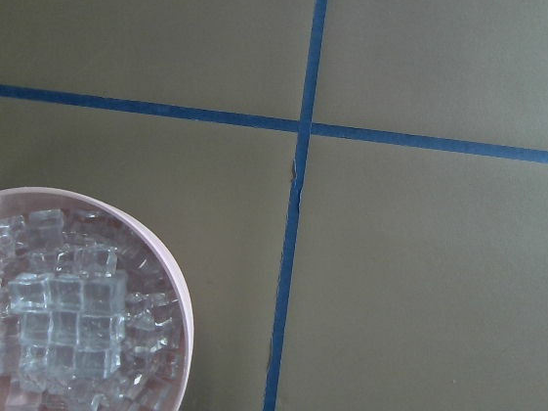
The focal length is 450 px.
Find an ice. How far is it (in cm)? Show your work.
Position in the image: (29, 293)
Edge pixels: (10, 292), (48, 292)
Apparent size = 48 - 10 = 38 px
Real size ~ 2.7 cm
Distance from the camera = focal length * real size / apparent size = 450 * 2.7 / 38 = 32.0 cm
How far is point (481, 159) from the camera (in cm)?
38.4
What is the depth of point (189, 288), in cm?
38.2
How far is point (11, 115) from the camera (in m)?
0.385
